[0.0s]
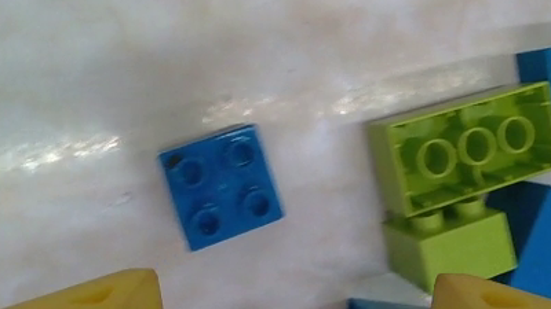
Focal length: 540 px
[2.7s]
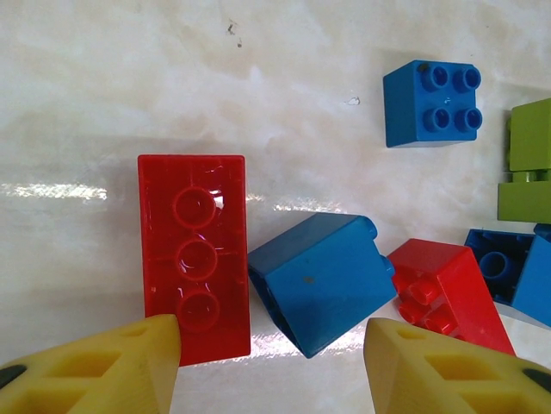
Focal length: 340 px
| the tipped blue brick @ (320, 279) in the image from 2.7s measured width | 4.7 centimeters. |
